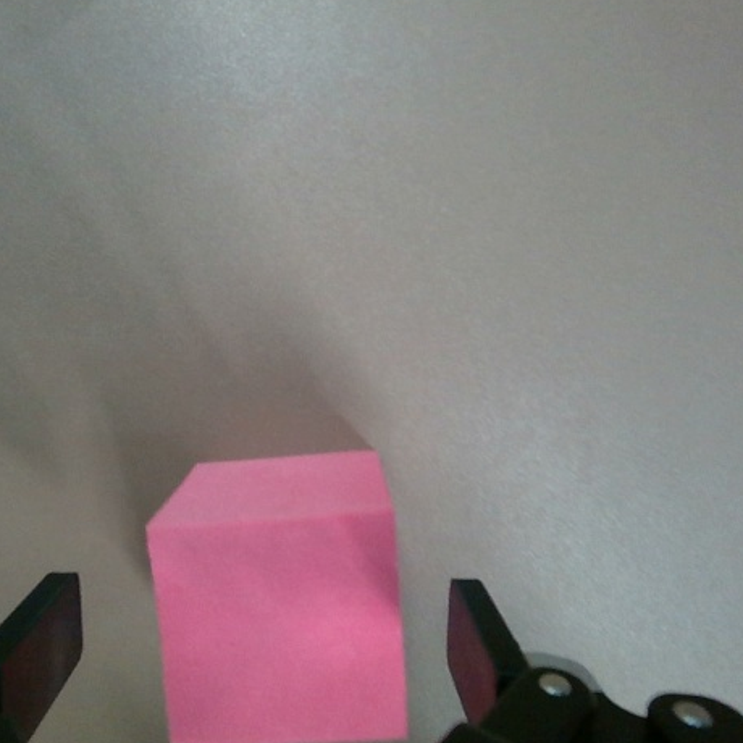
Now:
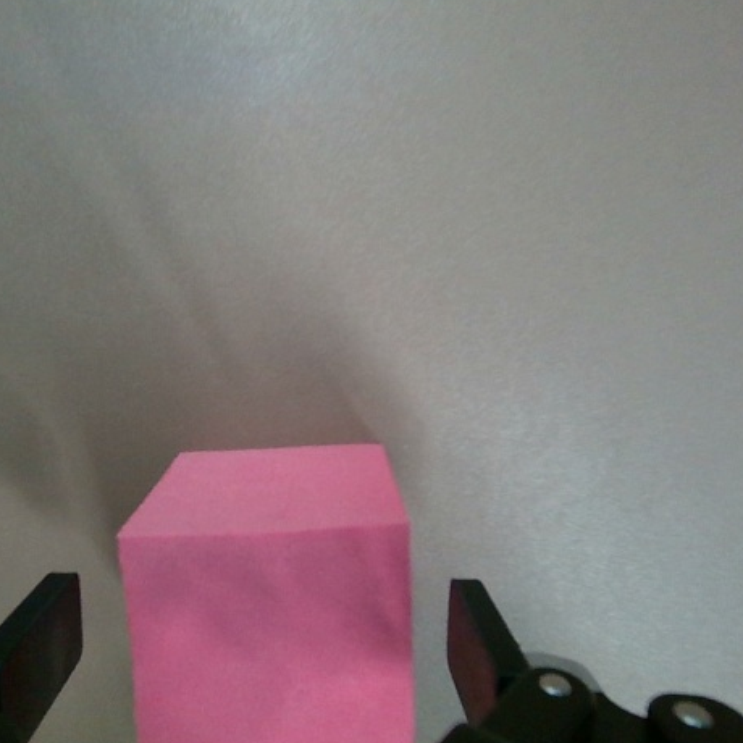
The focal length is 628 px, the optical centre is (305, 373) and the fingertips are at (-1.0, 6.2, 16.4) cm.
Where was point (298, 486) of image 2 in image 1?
[299, 486]
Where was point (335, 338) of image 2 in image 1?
[329, 357]
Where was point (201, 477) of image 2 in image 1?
[215, 481]
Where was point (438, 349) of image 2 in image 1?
[422, 365]
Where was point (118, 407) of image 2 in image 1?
[138, 422]
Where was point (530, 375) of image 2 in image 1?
[506, 385]
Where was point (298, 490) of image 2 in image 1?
[299, 489]
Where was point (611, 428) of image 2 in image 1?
[582, 430]
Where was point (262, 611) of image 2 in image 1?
[270, 588]
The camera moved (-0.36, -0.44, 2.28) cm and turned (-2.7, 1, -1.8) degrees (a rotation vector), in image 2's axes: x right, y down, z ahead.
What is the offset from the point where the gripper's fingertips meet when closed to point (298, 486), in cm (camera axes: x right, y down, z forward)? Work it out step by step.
Same point in image 1: (299, 486)
Lens distortion: small
With the camera's turn undone = (299, 486) rotated by (2.7, -1, 1.8) degrees = (285, 455)
Shift in y = 455 − 486 = -31 px
Pixels from centre = 455 − 373 = 82 px
Depth = (focal length × move down − pixels from centre × move ahead) ÷ shift = (628 × (-0.44) − 82 × 2.28) ÷ (-31) = (-276.32 − 186.96) ÷ (-31) = -463.28 ÷ (-31) = 14.9 cm
Right of the camera = (x − centre x) × depth ÷ focal length = (298 − 305) × 14.9 ÷ 628 = -0.2 cm
Down from the camera = (y − centre y) × depth ÷ focal length = (486 − 373) × 14.9 ÷ 628 = 2.7 cm
From the fingertips = (right, down, depth) − fingertips = (-0.2, 2.7, 14.9) − (-1.0, 6.2, 16.4) = (0.8, -3.5, -1.5) cm
Would the fingertips close on that exact spot? no
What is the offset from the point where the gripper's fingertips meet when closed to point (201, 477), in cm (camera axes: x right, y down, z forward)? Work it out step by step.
Same point in image 1: (215, 481)
Lens distortion: small
With the camera's turn undone = (215, 481) rotated by (2.7, -1, 1.8) degrees = (202, 448)
Shift in y = 448 − 477 = -29 px
Pixels from centre = 448 − 373 = 75 px
Depth = (focal length × move down − pixels from centre × move ahead) ÷ shift = (628 × (-0.44) − 75 × 2.28) ÷ (-29) = (-276.32 − 171) ÷ (-29) = -447.32 ÷ (-29) = 15.4 cm
Right of the camera = (x − centre x) × depth ÷ focal length = (201 − 305) × 15.4 ÷ 628 = -2.6 cm
Down from the camera = (y − centre y) × depth ÷ focal length = (477 − 373) × 15.4 ÷ 628 = 2.6 cm
From the fingertips = (right, down, depth) − fingertips = (-2.6, 2.6, 15.4) − (-1.0, 6.2, 16.4) = (-1.6, -3.6, -1.0) cm
Would the fingertips close on that exact spot? no
